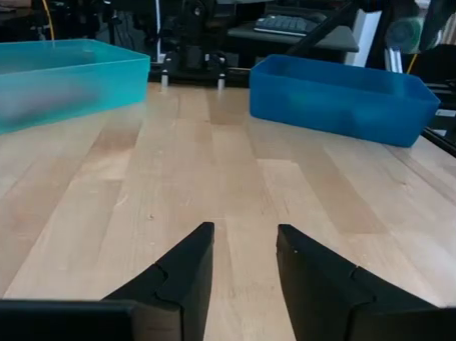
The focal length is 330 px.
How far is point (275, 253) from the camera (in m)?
0.246
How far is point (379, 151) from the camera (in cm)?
43.4
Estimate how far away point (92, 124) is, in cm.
42.9
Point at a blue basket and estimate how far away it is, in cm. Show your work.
Location: (372, 104)
Opposite edges: (250, 82), (433, 115)
Size in the image = sqrt((433 - 250)^2 + (115 - 82)^2) = 186 px
True size ≈ 24.7 cm
Depth = focal length * true size / size in the image = 330 * 24.7 / 186 = 43.8 cm
